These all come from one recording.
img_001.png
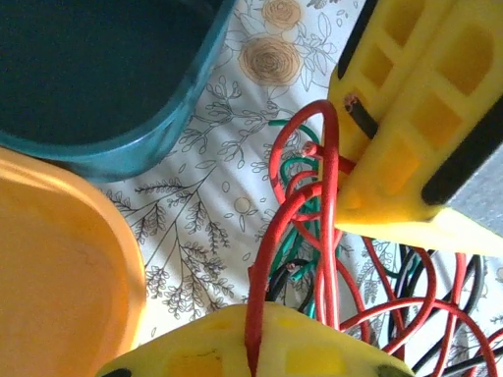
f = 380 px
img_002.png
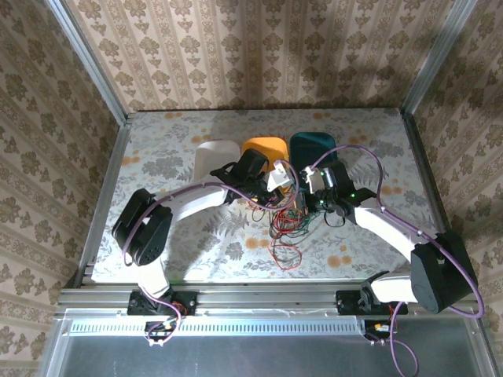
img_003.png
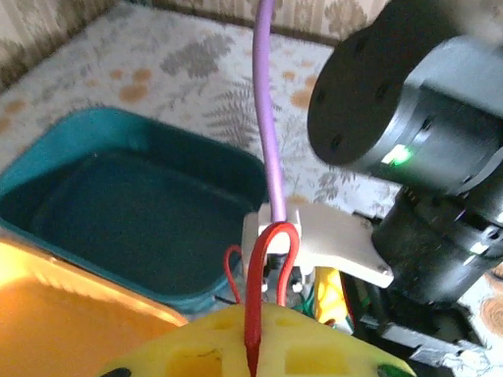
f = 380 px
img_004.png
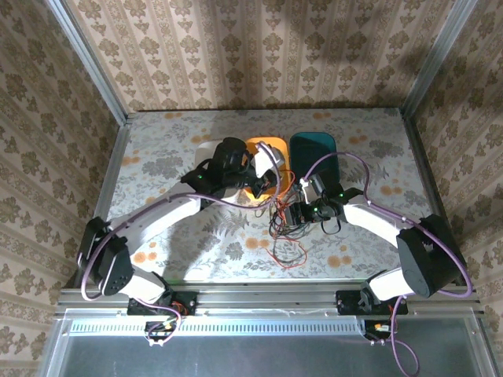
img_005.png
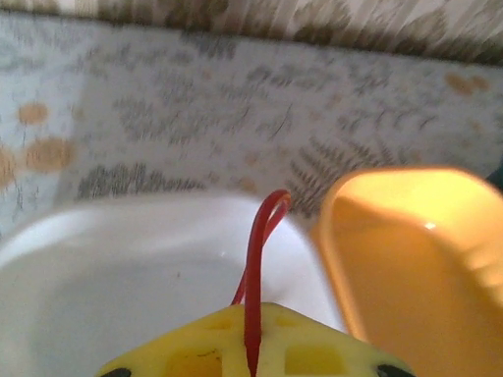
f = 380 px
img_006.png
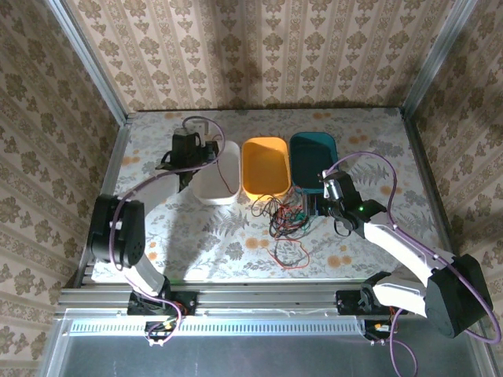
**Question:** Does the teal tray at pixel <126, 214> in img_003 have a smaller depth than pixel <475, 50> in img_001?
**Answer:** No

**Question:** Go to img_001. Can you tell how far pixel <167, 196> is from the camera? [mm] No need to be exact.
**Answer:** 206 mm

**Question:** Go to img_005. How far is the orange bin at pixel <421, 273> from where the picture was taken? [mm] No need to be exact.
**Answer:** 300 mm

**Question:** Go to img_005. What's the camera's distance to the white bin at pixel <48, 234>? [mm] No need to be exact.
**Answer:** 180 mm

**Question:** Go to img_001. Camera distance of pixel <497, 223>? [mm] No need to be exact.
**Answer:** 73 mm

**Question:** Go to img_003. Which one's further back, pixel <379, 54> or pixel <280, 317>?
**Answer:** Pixel <379, 54>

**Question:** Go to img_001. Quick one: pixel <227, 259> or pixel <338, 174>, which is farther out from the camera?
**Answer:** Pixel <227, 259>

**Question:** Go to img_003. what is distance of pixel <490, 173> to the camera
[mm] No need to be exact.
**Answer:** 151 mm

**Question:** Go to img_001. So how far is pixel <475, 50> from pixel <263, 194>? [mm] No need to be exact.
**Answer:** 155 mm

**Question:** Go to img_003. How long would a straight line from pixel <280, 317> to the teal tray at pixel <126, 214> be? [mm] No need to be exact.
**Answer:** 346 mm

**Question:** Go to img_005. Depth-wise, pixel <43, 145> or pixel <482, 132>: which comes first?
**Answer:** Pixel <43, 145>

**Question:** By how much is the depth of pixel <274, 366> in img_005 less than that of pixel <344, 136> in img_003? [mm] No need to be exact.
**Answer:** 81 mm

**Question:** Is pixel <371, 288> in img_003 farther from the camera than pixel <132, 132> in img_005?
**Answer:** No

